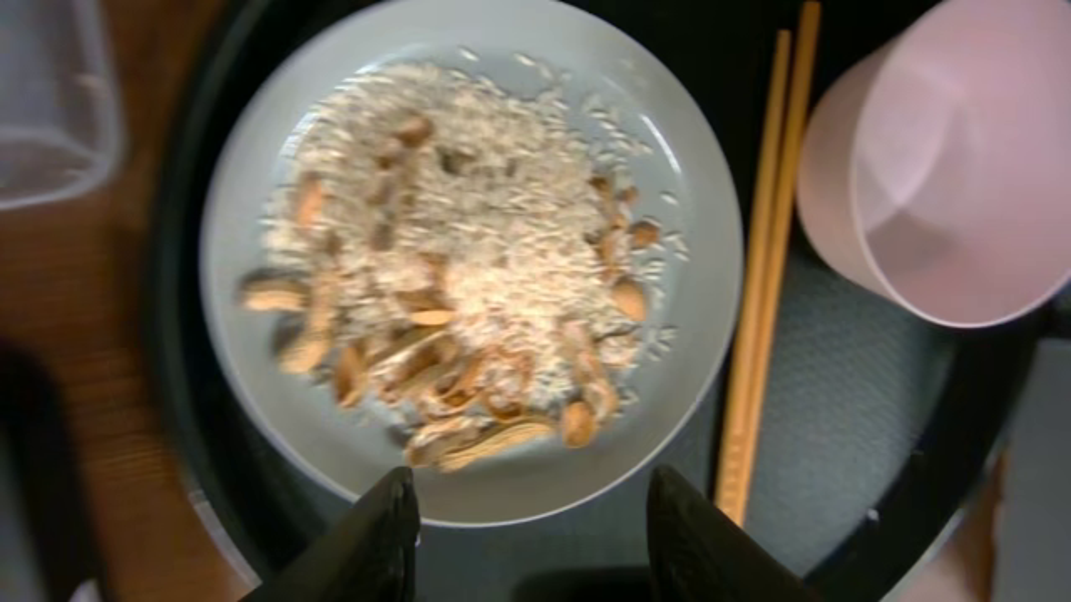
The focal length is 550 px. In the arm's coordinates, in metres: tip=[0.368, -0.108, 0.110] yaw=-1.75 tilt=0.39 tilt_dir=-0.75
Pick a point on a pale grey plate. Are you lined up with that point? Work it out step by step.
Pale grey plate: pixel (519, 487)
Where the gripper would land: (470, 358)
Error right in the image ≈ 0.020 m
Error up in the image ≈ -0.054 m
Image right, in the arm's axes = (cos(yaw), sin(yaw)) = (cos(-1.75), sin(-1.75)) = (-0.178, -0.984)
Image up, in the arm's axes = (-sin(yaw), cos(yaw)) = (0.984, -0.178)
Move = error right × image right + error up × image up = 0.020 × (-0.178, -0.984) + (-0.054) × (0.984, -0.178) = (-0.057, -0.010) m
Goal = tip + move = (0.368, -0.108) + (-0.057, -0.010) = (0.311, -0.118) m
Distance to move = √((-0.057)² + (-0.010)²) = 0.058 m
Lined up (within 0.02 m)? 0.058 ≥ 0.02, so no
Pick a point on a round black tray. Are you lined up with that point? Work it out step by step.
Round black tray: pixel (894, 387)
Where the gripper would land: (470, 358)
Error right in the image ≈ 0.208 m
Error up in the image ≈ -0.026 m
Image right, in the arm's axes = (cos(yaw), sin(yaw)) = (cos(-1.75), sin(-1.75)) = (-0.178, -0.984)
Image up, in the arm's axes = (-sin(yaw), cos(yaw)) = (0.984, -0.178)
Move = error right × image right + error up × image up = 0.208 × (-0.178, -0.984) + (-0.026) × (0.984, -0.178) = (-0.063, -0.200) m
Goal = tip + move = (0.368, -0.108) + (-0.063, -0.200) = (0.305, -0.308) m
Distance to move = √((-0.063)² + (-0.200)²) = 0.210 m
Lined up (within 0.02 m)? 0.210 ≥ 0.02, so no
